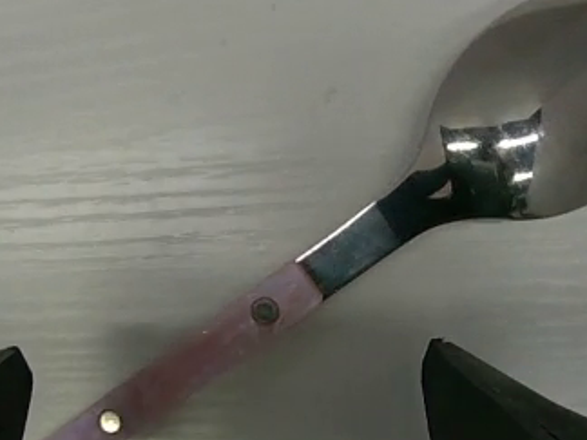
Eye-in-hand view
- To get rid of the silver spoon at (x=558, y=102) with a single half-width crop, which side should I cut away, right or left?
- right
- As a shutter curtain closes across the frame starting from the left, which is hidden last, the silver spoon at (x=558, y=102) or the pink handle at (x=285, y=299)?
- the silver spoon
